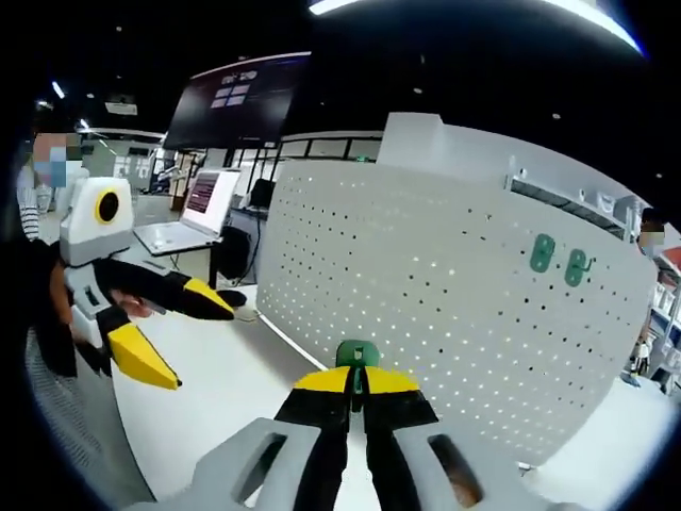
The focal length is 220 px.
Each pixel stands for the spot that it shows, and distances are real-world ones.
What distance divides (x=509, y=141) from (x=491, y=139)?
23.7 centimetres

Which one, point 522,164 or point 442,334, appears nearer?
point 442,334

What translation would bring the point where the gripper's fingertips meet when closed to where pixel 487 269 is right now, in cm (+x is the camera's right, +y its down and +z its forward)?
(14.6, -4.5, 10.2)

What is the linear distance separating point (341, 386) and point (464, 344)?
8.96 inches

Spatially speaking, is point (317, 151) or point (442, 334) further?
point (317, 151)

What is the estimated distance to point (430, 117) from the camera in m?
2.351

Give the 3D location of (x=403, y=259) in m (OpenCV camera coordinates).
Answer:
(0.067, -0.003, 0.293)

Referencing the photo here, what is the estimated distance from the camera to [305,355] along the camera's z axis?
41.5 cm

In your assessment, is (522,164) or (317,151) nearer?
(522,164)

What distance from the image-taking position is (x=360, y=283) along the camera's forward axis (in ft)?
1.098

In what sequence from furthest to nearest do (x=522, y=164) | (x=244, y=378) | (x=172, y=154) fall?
(x=172, y=154)
(x=522, y=164)
(x=244, y=378)

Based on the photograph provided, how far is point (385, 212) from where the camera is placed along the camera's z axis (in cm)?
30.6

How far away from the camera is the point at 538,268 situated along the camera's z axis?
0.631 ft

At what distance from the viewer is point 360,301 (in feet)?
1.102

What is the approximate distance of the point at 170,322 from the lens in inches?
13.86

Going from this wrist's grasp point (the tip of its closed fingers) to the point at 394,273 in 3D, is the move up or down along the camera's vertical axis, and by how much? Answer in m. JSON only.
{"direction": "up", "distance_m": 0.039}

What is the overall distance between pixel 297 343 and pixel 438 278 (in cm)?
30.9

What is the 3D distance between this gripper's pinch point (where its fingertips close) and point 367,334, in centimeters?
21.1

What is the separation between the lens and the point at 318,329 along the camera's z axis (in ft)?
1.281

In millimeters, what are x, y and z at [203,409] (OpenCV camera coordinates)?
(-211, 209, 213)

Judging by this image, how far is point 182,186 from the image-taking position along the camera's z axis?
126.19 inches

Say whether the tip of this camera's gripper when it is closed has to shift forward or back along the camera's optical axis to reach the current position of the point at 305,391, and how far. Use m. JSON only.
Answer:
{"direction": "back", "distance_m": 0.052}

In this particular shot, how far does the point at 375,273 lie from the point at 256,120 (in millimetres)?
558

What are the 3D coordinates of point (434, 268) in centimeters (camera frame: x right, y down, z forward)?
(10.2, 1.0, 26.9)

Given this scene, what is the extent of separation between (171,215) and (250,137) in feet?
13.558

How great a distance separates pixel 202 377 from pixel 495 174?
2823 mm

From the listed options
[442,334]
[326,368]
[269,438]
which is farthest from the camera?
[326,368]
